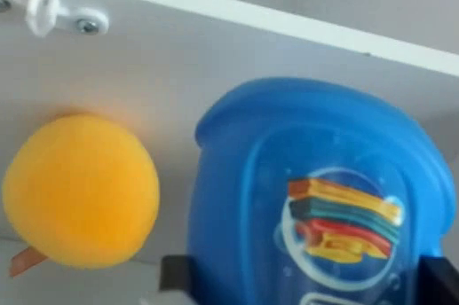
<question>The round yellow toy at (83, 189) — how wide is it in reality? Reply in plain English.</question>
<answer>For the round yellow toy at (83, 189), the width is 6.4 centimetres.</answer>
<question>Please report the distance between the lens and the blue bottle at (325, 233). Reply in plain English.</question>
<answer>The distance from the camera to the blue bottle at (325, 233) is 14.4 centimetres.</answer>
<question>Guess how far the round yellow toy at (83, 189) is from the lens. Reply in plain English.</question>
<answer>Along the camera's viewing axis, the round yellow toy at (83, 189) is 25.5 centimetres out.</answer>
